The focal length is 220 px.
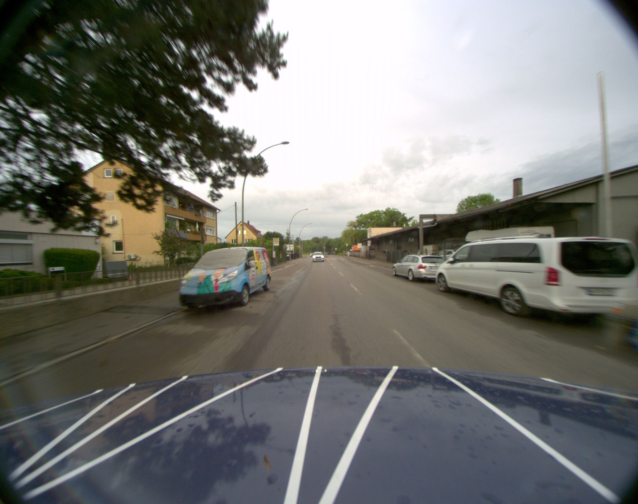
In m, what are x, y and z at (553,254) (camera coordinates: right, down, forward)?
(4.74, -0.01, 4.55)

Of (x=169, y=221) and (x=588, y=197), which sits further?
(x=169, y=221)

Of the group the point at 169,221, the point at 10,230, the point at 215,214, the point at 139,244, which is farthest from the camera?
the point at 215,214

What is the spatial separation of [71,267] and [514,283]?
22141mm

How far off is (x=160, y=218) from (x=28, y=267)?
40.3ft

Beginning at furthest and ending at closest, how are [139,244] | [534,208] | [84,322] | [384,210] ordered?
[384,210] → [139,244] → [534,208] → [84,322]

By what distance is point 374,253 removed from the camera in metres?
47.6

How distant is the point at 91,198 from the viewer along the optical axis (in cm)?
735

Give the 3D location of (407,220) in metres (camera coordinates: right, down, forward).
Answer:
(25.65, -9.93, 65.86)

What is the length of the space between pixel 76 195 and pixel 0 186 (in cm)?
257

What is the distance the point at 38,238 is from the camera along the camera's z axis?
44.6 feet

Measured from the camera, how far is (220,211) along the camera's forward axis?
38335 millimetres

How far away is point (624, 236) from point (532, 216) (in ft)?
15.0

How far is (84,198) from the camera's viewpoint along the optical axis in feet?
23.5

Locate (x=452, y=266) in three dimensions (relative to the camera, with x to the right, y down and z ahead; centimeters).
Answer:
(460, 40, 781)

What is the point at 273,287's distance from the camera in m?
10.9

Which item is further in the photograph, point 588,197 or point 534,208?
point 534,208

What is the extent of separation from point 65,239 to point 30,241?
1.79m

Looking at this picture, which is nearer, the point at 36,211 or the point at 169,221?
the point at 36,211

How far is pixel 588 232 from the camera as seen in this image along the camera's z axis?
41.8ft

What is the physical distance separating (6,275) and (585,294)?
871 inches

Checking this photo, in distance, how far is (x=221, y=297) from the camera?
228 inches

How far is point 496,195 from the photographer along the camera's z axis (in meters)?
41.5
